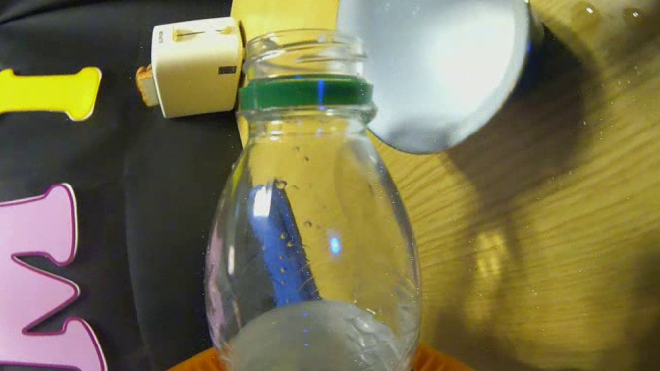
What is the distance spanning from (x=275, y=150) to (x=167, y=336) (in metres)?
0.32

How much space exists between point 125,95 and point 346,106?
1.494 feet

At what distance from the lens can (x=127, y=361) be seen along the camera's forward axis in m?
0.23

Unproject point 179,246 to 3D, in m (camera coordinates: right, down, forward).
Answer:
(-0.173, 0.080, 0.322)

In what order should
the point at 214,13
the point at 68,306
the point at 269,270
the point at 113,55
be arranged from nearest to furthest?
the point at 269,270 → the point at 68,306 → the point at 113,55 → the point at 214,13

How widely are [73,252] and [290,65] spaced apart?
35.9cm

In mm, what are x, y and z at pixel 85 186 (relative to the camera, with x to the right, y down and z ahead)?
(-299, 0, 297)

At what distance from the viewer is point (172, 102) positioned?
14.09 inches

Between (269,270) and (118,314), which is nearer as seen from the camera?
(269,270)

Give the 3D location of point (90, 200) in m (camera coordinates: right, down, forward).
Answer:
(-0.287, 0.019, 0.293)

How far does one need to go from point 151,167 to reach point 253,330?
1.162ft

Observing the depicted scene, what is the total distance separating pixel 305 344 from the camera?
0.222ft

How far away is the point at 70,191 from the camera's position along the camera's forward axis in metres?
0.28

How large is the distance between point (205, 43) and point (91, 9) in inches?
12.30

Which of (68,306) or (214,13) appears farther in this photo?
(214,13)

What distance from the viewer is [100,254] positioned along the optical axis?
27.3 centimetres

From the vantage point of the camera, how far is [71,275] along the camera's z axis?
245 millimetres

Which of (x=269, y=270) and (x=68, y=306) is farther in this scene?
(x=68, y=306)

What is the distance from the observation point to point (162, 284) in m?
0.29

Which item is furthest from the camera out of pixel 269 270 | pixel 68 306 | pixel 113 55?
pixel 113 55

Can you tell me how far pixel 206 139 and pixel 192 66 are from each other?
123mm

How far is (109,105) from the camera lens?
14.03 inches

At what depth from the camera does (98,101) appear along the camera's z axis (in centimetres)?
35.1
